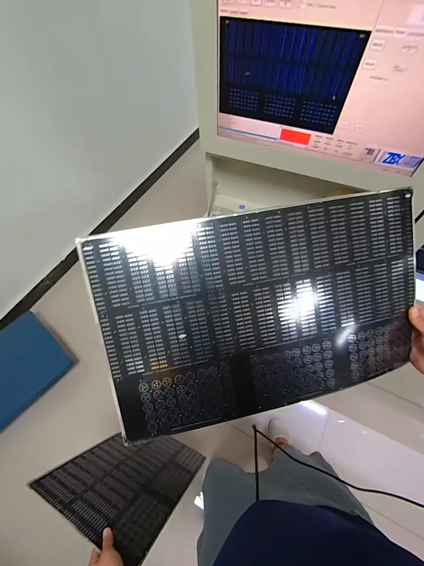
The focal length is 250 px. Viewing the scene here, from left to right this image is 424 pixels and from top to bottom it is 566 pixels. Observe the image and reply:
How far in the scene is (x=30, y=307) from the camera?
1425mm

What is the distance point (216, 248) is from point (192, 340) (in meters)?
0.139

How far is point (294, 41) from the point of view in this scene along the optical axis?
415mm

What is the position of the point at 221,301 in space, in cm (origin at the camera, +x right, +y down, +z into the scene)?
(1.5, 2.9, 36.7)

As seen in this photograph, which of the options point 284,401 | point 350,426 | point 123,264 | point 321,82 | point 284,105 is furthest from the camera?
point 350,426

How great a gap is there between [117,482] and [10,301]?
1.239 m

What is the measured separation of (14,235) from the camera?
55.96 inches

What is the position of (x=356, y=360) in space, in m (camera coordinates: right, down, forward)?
(0.240, 0.129, 0.410)

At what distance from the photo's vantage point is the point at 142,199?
1.862 metres

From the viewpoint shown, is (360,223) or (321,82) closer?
(360,223)

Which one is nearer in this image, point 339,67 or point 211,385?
point 211,385

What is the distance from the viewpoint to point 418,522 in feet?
3.089

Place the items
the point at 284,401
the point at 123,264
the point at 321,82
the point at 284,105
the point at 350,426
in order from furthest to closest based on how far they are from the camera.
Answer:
the point at 350,426
the point at 284,105
the point at 321,82
the point at 284,401
the point at 123,264

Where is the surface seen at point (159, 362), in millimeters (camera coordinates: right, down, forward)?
(-77, 117, 361)

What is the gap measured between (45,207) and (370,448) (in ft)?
7.291

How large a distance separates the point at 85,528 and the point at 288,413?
1.319 meters

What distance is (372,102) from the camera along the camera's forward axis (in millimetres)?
431

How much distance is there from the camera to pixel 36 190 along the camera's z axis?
1.512m

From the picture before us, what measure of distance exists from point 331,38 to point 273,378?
0.529 metres

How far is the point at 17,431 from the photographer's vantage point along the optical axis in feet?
3.765

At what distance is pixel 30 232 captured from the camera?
151.8 cm

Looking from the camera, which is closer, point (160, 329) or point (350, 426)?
point (160, 329)

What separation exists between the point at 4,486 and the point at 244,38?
1.732m
